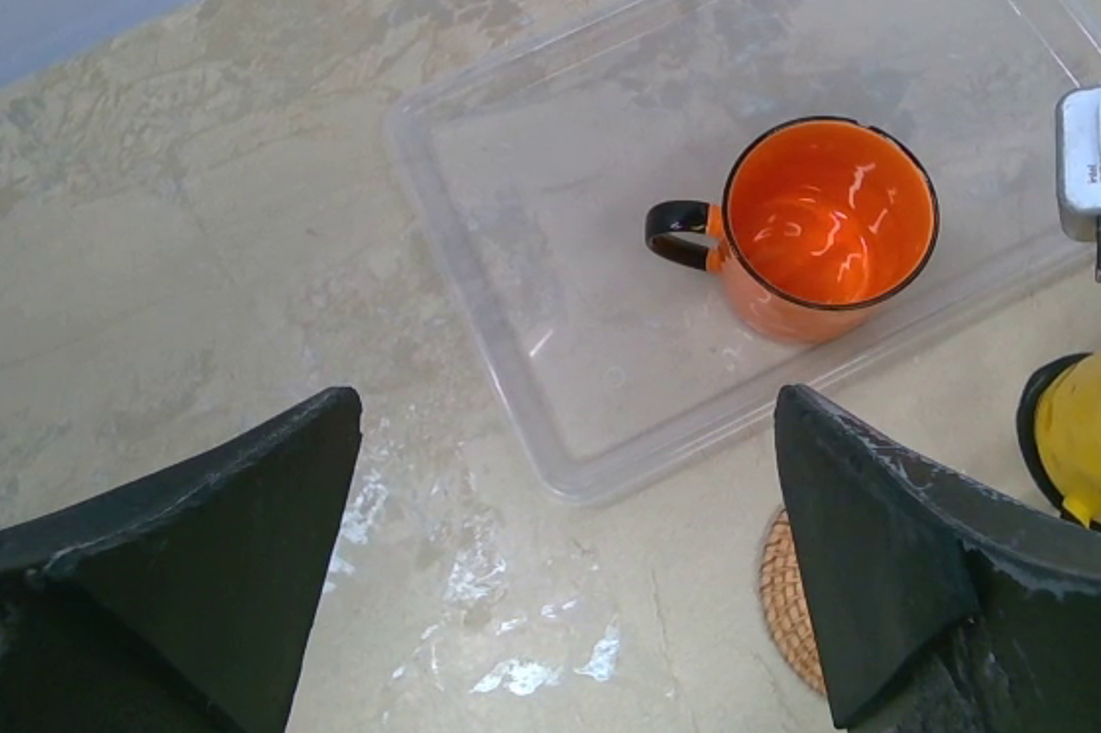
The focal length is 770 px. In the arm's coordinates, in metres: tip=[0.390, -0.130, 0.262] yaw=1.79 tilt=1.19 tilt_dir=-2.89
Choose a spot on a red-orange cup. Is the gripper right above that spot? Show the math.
Red-orange cup: at (822, 228)
Going straight down, the gripper lands at: (624, 497)
Gap right in the image ≈ 0.105 m
Gap up in the image ≈ 0.131 m
Image right, in the arm's axes = (cos(yaw), sin(yaw)) = (cos(1.79), sin(1.79)) = (-0.217, 0.976)
Image up, in the arm's axes = (-sin(yaw), cos(yaw)) = (-0.976, -0.217)
Move = gap right × image right + gap up × image up = 0.105 × (-0.217, 0.976) + 0.131 × (-0.976, -0.217) = (-0.151, 0.074) m
Target = tip + move = (0.390, -0.130) + (-0.151, 0.074) = (0.239, -0.056) m
Distance to move = √((-0.151)² + 0.074²) = 0.168 m
Lined up (within 0.02 m)? 0.168 ≥ 0.02, so no
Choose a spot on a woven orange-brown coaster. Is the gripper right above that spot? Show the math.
Woven orange-brown coaster: at (783, 598)
Going straight down, the gripper lands at: (624, 497)
Gap right in the image ≈ 0.074 m
Gap up in the image ≈ -0.046 m
Image right, in the arm's axes = (cos(yaw), sin(yaw)) = (cos(1.79), sin(1.79)) = (-0.217, 0.976)
Image up, in the arm's axes = (-sin(yaw), cos(yaw)) = (-0.976, -0.217)
Move = gap right × image right + gap up × image up = 0.074 × (-0.217, 0.976) + (-0.046) × (-0.976, -0.217) = (0.029, 0.082) m
Target = tip + move = (0.390, -0.130) + (0.029, 0.082) = (0.419, -0.048) m
Distance to move = √(0.029² + 0.082²) = 0.087 m
Lined up (within 0.02 m)? 0.087 ≥ 0.02, so no
